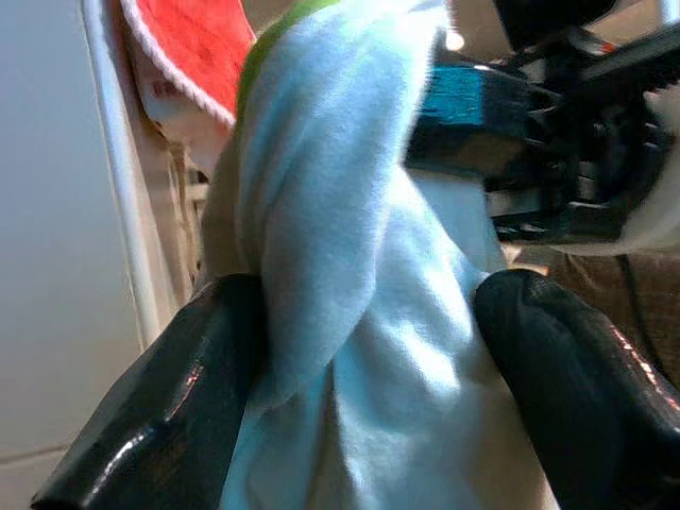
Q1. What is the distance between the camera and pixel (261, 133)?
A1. roughly 7.5 cm

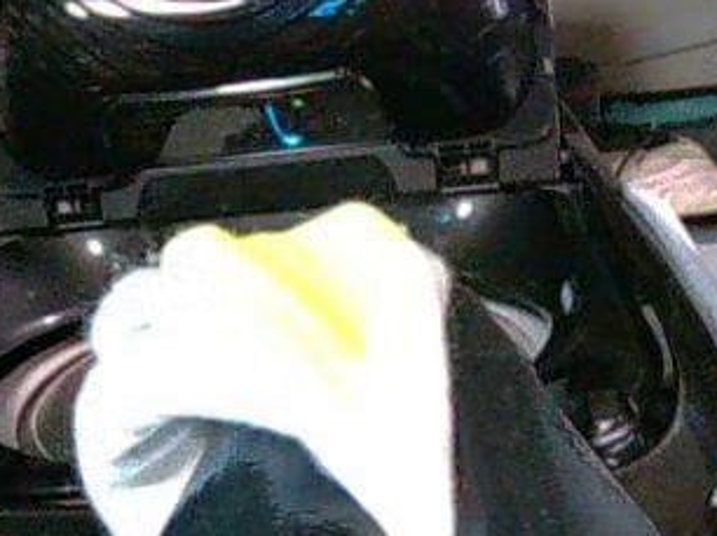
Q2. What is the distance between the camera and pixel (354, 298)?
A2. roughly 7.8 cm

